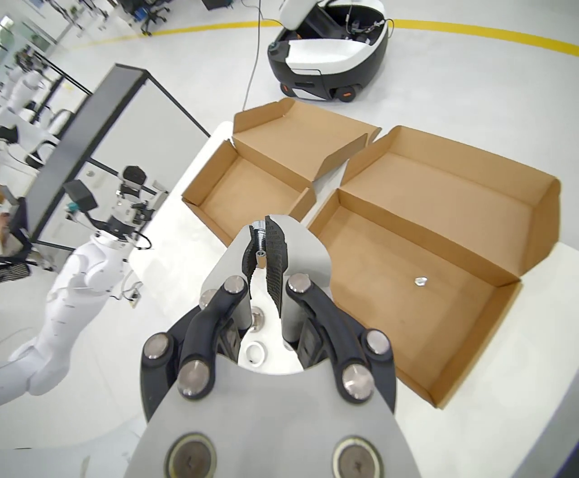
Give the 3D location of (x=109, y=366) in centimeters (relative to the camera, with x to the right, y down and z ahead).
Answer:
(-139.5, 112.0, 173.4)

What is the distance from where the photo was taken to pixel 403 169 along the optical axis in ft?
1.524

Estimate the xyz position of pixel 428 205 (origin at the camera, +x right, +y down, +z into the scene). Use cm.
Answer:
(26.9, -4.6, 37.6)

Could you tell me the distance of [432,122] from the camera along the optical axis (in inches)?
46.29

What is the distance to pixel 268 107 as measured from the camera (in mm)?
652

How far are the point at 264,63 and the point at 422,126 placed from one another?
1544 millimetres

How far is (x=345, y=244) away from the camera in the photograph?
1.491 ft

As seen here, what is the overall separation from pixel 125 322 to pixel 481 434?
2.243 meters

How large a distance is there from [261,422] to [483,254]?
0.397m

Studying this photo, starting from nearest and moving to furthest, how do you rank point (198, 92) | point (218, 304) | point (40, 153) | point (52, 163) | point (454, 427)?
point (218, 304) → point (454, 427) → point (52, 163) → point (40, 153) → point (198, 92)

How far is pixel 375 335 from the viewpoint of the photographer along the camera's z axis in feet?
0.231

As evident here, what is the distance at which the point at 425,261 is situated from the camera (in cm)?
38.3

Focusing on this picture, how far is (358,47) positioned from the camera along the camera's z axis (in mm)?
1130

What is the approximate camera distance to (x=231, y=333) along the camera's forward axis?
8.1cm

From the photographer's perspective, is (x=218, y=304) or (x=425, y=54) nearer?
(x=218, y=304)

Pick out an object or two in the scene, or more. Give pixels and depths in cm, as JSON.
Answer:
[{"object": "small threaded metal bolt", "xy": [259, 236], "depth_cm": 12.6}]

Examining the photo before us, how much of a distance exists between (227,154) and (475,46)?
171.0 cm

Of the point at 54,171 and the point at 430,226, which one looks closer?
the point at 430,226
